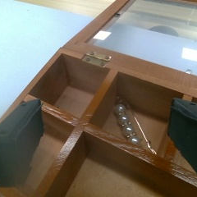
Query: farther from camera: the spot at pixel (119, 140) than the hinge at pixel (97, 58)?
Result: No
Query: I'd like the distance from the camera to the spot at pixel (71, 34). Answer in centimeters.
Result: That's 27.0 centimeters.
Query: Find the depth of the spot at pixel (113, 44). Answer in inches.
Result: 9.8 inches.
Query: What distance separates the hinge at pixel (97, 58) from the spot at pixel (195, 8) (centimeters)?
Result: The distance is about 17.9 centimeters.
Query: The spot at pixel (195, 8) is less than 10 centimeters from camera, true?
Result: No
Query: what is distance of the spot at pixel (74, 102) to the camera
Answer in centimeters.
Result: I'd estimate 20.4 centimeters.
